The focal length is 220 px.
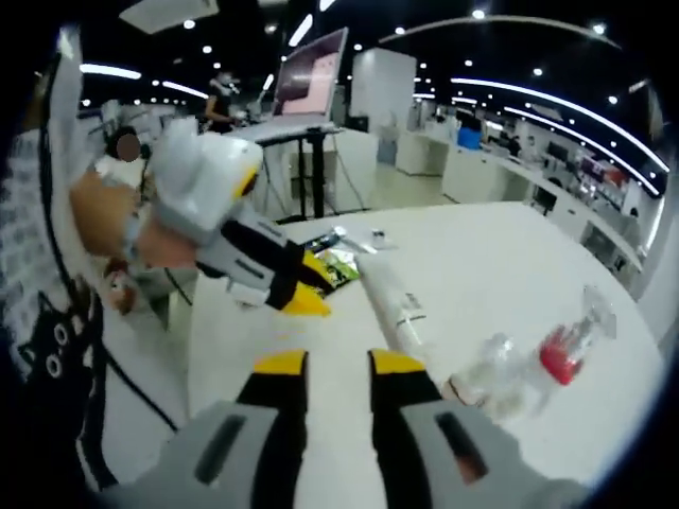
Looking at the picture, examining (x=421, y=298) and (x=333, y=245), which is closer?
(x=421, y=298)

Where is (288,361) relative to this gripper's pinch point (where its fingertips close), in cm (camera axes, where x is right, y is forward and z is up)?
(-3.6, -3.4, 0.5)

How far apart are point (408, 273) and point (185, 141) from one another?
32.5 centimetres

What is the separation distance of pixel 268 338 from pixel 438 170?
12.188 feet

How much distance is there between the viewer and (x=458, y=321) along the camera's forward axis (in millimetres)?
255

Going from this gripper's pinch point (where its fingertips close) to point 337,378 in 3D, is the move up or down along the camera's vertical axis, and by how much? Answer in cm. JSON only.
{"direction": "down", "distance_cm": 7.0}

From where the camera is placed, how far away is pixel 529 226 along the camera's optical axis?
531mm

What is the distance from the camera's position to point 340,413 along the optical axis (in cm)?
16.8

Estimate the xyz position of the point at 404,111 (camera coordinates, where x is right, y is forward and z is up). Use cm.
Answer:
(120.7, 341.1, 263.9)

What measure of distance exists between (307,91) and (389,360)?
57.1 cm

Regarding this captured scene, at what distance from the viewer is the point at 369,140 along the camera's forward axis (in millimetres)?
1813

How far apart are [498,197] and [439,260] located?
2436 mm

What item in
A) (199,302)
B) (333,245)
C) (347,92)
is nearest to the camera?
(199,302)

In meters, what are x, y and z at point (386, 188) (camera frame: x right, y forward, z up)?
(0.586, 2.664, 0.816)

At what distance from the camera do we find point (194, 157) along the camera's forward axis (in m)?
0.102

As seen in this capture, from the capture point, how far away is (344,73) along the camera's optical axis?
351.7 centimetres

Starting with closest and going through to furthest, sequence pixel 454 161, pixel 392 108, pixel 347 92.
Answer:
pixel 454 161
pixel 392 108
pixel 347 92

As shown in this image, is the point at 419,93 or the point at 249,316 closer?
the point at 249,316

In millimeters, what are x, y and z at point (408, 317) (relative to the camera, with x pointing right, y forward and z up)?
(75, 227, -70)

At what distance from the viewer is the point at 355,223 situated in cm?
45.4

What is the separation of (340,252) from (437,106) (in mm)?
5282

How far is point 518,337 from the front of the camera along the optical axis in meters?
0.223

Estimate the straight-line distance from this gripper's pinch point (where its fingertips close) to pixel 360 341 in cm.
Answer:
11.7

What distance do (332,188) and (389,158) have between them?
223.6 centimetres

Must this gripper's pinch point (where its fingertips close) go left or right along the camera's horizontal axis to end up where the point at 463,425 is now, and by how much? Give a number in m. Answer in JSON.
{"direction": "right", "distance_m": 0.023}

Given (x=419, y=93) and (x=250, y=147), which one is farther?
(x=419, y=93)

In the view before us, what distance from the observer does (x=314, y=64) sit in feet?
1.281
